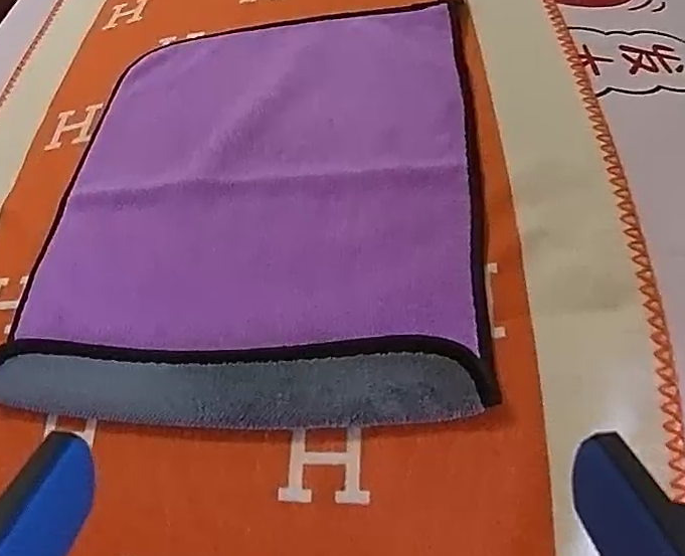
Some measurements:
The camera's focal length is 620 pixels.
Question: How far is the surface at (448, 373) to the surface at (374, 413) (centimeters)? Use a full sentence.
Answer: The distance separating the surface at (448, 373) and the surface at (374, 413) is roughly 4.0cm.

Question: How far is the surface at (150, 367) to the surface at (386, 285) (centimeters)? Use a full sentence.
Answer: The distance separating the surface at (150, 367) and the surface at (386, 285) is roughly 13.7cm.

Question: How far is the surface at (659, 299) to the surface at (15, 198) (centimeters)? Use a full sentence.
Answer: The distance separating the surface at (659, 299) and the surface at (15, 198) is roughly 46.5cm.

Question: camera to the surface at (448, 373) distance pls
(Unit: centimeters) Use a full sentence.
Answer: The distance between the lens and the surface at (448, 373) is 28.9cm.

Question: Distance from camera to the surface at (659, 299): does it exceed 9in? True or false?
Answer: true

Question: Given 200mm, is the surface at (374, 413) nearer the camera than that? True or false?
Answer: false

